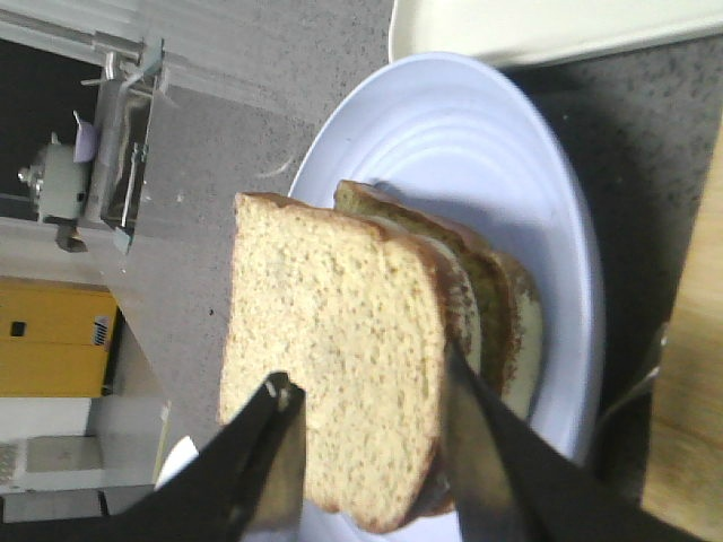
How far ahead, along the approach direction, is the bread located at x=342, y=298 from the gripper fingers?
7.6 cm
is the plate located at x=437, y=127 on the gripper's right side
Yes
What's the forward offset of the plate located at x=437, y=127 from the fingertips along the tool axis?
14.0 cm
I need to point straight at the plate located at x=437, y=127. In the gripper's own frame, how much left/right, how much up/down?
2.9 cm to the right and 4.0 cm up
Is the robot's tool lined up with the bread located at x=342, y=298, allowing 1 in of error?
Yes
